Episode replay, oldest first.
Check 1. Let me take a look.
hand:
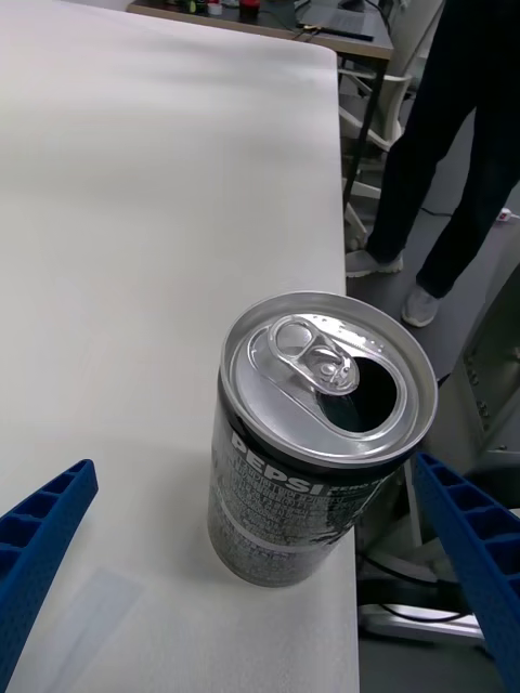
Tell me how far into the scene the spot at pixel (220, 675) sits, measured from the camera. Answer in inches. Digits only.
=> 5.5
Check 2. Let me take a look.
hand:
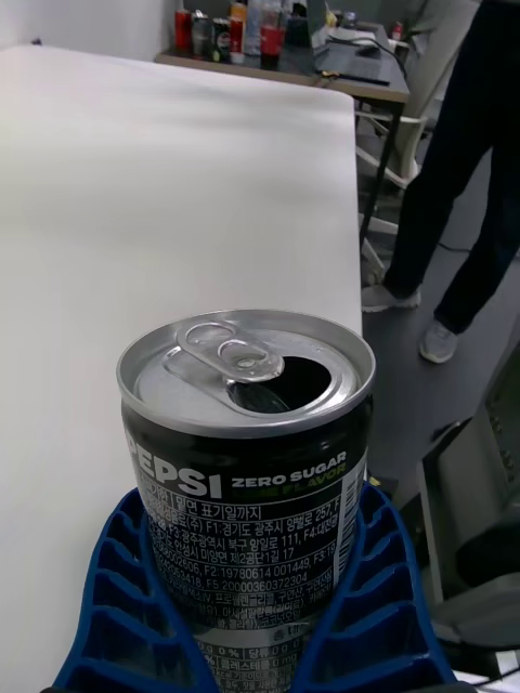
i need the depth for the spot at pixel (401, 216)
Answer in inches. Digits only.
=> 56.6
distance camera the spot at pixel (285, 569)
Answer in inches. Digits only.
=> 3.4
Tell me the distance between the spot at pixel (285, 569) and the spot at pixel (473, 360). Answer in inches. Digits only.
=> 62.7
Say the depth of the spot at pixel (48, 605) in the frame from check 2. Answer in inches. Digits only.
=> 6.1
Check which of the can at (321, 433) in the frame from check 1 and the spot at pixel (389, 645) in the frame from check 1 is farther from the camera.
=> spot at pixel (389, 645) in the frame from check 1
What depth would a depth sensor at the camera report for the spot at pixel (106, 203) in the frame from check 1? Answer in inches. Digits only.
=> 12.8
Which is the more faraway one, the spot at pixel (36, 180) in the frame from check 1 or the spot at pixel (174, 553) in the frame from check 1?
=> spot at pixel (36, 180) in the frame from check 1
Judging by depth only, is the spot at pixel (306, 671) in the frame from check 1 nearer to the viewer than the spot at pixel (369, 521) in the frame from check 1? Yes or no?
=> Yes
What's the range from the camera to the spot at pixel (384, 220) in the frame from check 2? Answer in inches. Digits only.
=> 75.5
